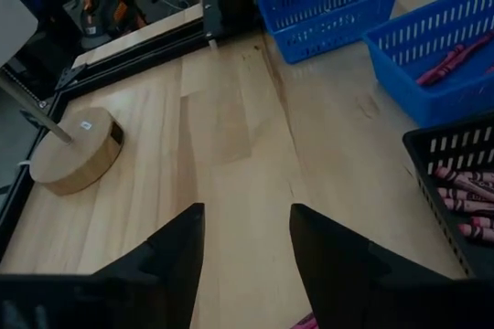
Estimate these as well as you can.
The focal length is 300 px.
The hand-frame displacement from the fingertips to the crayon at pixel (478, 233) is 164 mm right, 55 mm down and 77 mm forward.
